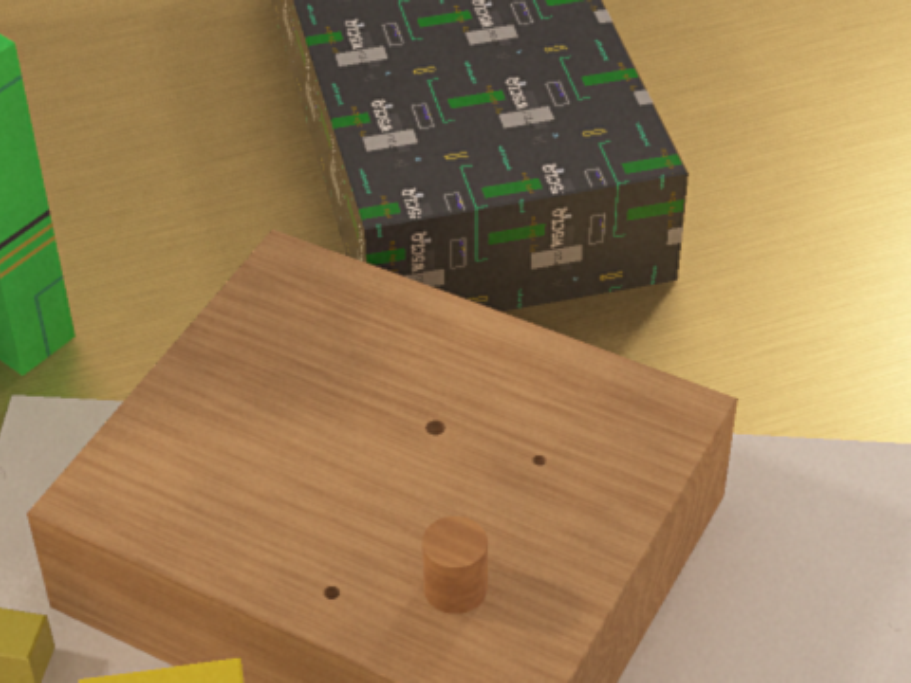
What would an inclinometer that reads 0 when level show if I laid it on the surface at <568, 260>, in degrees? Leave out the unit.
90
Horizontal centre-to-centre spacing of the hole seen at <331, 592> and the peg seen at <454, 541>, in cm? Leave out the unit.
4
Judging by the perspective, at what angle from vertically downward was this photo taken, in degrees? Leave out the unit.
44
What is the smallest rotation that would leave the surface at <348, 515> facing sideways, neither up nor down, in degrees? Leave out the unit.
90
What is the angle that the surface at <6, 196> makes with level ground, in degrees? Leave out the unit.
90
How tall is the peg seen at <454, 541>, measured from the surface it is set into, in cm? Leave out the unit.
2
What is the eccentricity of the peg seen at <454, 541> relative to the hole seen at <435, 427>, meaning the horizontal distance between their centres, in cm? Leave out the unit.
6
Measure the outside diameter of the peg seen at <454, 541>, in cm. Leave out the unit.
2
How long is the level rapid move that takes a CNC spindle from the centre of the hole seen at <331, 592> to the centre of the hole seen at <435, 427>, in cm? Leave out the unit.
7
